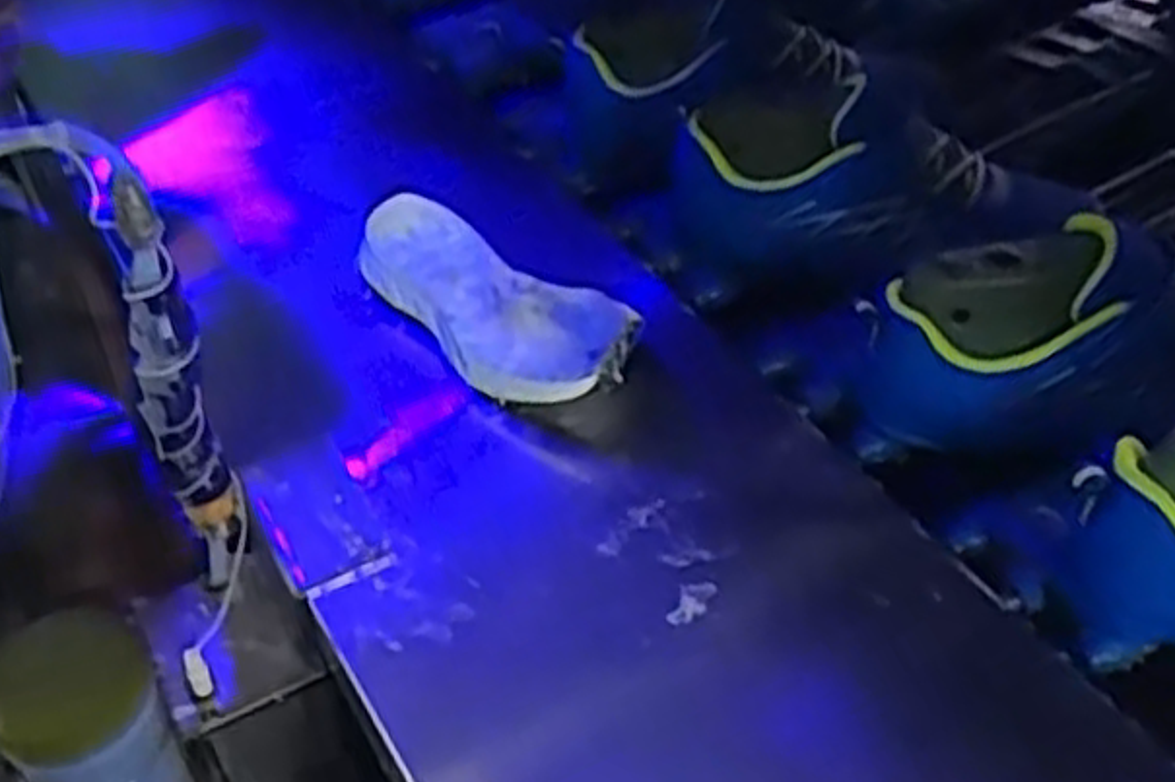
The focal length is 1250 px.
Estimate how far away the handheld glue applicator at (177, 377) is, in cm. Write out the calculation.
Edges: (113, 169), (227, 586)
True span ≈ 17.8 cm
Apparent span = √((227 - 113)² + (586 - 169)²) = 432 px
Depth = focal length × true span / apparent span = 1250 × 17.8 / 432 = 51.5 cm
